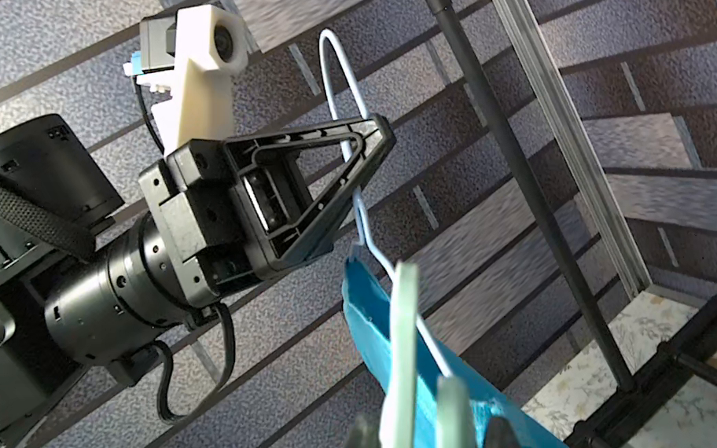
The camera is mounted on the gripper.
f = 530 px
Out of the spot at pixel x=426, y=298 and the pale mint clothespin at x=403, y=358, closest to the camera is the pale mint clothespin at x=403, y=358.
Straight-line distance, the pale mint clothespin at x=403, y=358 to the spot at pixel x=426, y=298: 74.9 centimeters.
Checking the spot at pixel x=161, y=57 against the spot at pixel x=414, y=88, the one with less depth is the spot at pixel x=161, y=57.
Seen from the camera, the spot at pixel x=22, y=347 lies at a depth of 30.8 centimeters.
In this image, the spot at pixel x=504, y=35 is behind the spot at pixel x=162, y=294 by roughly 52.7 centimeters.
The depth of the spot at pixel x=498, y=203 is 84.6 centimeters.
